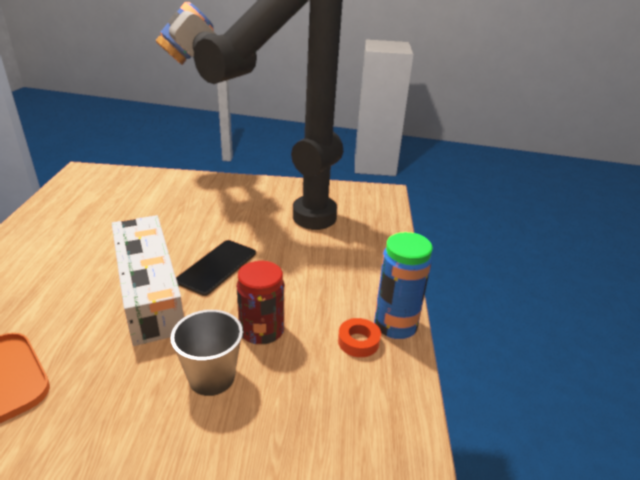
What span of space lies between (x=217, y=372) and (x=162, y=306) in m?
0.14

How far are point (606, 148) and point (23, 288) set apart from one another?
367.3cm

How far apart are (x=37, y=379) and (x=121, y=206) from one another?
441mm

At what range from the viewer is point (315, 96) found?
0.83m

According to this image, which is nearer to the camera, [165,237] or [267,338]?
[267,338]

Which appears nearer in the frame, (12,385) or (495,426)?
(12,385)

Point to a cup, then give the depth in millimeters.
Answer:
(208, 342), 660 millimeters

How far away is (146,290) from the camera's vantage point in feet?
2.24

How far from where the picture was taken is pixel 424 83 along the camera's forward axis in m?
3.49

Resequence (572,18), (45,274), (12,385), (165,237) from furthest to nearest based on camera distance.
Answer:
(572,18) → (165,237) → (45,274) → (12,385)

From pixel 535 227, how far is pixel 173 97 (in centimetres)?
285.1

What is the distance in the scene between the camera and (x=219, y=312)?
64.1 centimetres

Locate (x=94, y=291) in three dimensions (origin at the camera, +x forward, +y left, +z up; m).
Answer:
(0.784, 0.352, -0.080)

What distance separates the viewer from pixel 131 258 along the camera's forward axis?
2.436 feet

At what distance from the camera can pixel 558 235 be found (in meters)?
2.65

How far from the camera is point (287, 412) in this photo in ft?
2.01

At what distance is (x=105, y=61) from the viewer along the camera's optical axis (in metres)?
3.94

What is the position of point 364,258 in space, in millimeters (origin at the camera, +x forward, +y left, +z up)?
(890, -79, -33)
